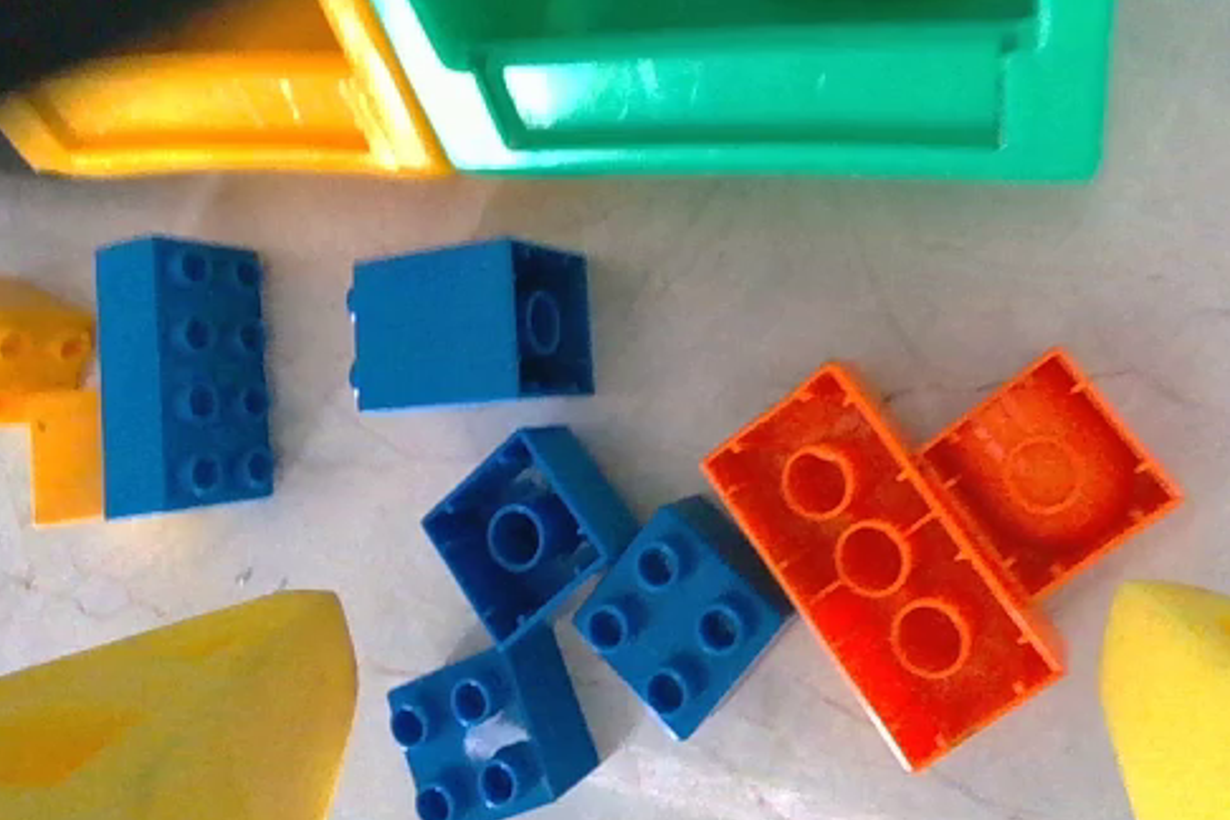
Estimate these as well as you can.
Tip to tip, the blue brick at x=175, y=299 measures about 6.1 cm.
